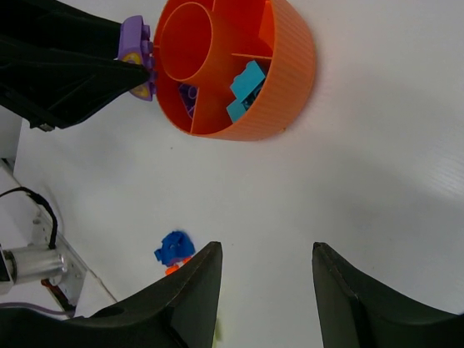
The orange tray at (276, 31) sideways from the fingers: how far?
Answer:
Right by 0.8 cm
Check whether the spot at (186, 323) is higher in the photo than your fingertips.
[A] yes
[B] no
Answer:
B
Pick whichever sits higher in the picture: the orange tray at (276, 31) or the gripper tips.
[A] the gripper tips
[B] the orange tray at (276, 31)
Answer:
B
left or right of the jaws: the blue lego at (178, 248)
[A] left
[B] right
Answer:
A
